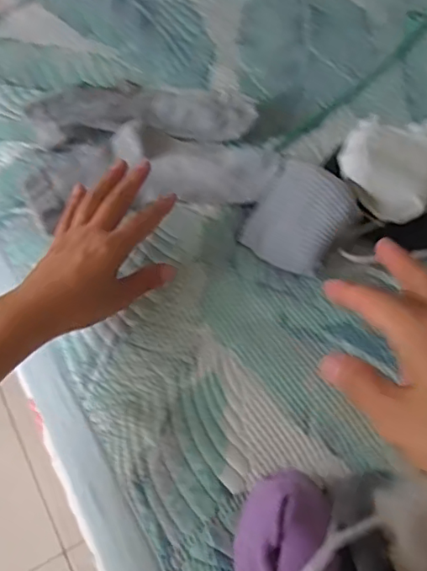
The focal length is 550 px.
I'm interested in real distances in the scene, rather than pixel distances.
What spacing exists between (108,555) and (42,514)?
461mm

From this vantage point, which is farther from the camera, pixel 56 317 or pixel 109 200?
pixel 109 200

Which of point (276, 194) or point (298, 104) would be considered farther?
point (298, 104)

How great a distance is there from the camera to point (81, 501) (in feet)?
1.436

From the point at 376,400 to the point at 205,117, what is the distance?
0.406 meters

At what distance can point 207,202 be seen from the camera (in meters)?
0.537

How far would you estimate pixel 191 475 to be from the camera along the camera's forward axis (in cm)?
40.3

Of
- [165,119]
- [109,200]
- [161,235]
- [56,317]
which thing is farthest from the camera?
[165,119]

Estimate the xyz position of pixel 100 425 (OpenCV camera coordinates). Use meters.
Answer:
(-0.091, 0.112, 0.439)

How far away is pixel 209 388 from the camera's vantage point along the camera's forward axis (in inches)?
17.17

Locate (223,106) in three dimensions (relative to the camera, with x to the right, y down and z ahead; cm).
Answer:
(1.0, -18.3, 57.5)

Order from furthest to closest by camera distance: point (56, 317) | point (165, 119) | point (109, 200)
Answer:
point (165, 119)
point (109, 200)
point (56, 317)

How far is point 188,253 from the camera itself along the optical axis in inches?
19.72

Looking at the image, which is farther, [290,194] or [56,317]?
[290,194]

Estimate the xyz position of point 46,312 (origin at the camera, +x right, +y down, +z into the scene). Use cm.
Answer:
(-12.0, 2.0, 39.4)

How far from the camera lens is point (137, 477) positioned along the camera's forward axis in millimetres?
415

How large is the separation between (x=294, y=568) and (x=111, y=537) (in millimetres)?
165

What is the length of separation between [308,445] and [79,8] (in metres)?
0.591

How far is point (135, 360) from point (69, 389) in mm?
63

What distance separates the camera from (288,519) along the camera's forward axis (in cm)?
31.8

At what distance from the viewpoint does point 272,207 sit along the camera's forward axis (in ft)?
1.597

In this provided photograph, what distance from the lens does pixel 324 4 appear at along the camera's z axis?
71.5cm

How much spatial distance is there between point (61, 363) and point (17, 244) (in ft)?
0.452
